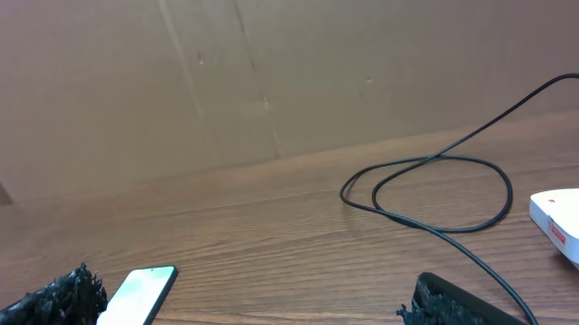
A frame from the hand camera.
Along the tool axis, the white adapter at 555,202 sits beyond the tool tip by 190 millimetres.
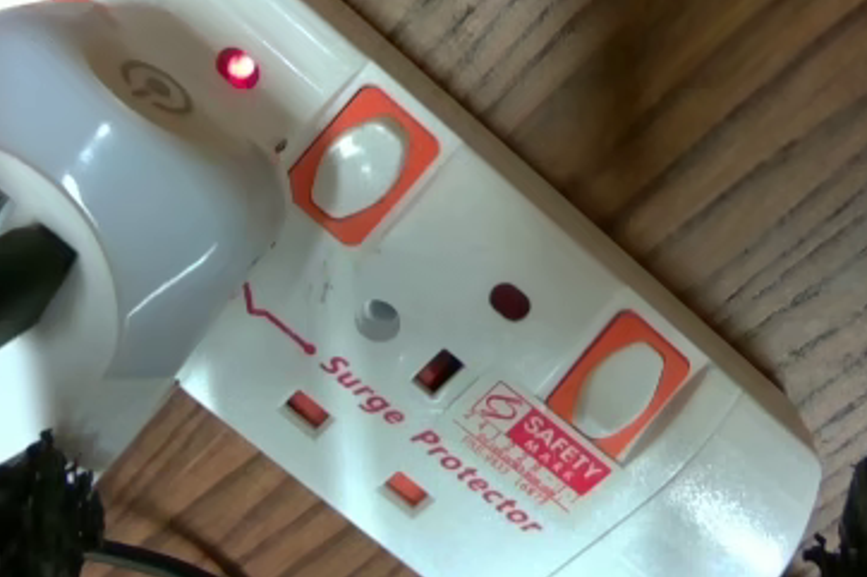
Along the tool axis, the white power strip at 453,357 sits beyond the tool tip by 31 millimetres.
